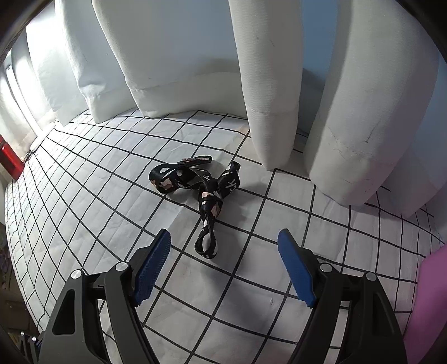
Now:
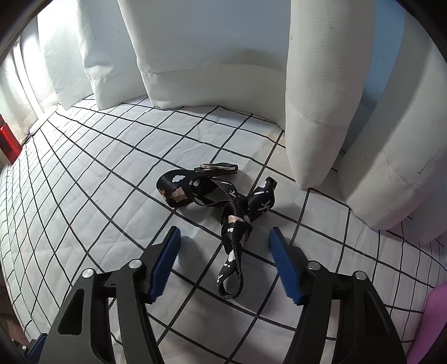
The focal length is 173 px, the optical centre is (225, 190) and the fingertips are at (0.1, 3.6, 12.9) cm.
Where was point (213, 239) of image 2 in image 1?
[194, 214]
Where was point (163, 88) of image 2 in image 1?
[150, 100]
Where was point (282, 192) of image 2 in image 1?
[249, 173]
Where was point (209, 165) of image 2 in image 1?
[189, 158]
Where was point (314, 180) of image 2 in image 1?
[276, 160]
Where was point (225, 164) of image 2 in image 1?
[202, 156]
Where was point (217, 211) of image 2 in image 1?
[196, 192]
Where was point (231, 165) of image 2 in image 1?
[206, 156]
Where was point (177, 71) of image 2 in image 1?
[160, 85]
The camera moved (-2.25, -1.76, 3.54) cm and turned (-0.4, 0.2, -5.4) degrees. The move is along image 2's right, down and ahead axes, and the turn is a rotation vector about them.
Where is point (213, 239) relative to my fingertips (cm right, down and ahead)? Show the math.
In image 1: (194, 214)
Lens distortion: small
With the camera's turn undone = (194, 214) rotated by (0.4, -0.2, 5.4) degrees = (191, 210)
Disparity in y = 210 - 239 = -29 px
Pixels from centre = 210 - 190 = 20 px
Depth = (focal length · move down - pixels from centre · move ahead) / disparity = (173 · (-1.76) - 20 · 3.54) / (-29) = (-304.48 - 70.8) / (-29) = -375.28 / (-29) = 12.9 cm
Right of the camera = (x - centre x) · depth / focal length = (213 - 225) · 12.9 / 173 = -0.9 cm
Down from the camera = (y - centre y) · depth / focal length = (239 - 190) · 12.9 / 173 = 3.7 cm
From the fingertips = (right, down, depth) - fingertips = (-0.9, 3.7, 12.9) - (0.1, 3.6, 12.9) = (-1.0, 0.1, 0.0) cm
Would closing now pinch that exact spot? yes
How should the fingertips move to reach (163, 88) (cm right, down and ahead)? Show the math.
In image 1: (150, 100)
Lens distortion: too large to triangulate
Depth ≈ 17.9 cm
Right of the camera ≈ -7.7 cm
Down from the camera ≈ -12.7 cm
From the fingertips = (right, down, depth) - fingertips = (-7.7, -12.7, 17.9) - (0.1, 3.6, 12.9) = (-7.8, -16.3, 5.0) cm
Would closing now pinch that exact spot? no
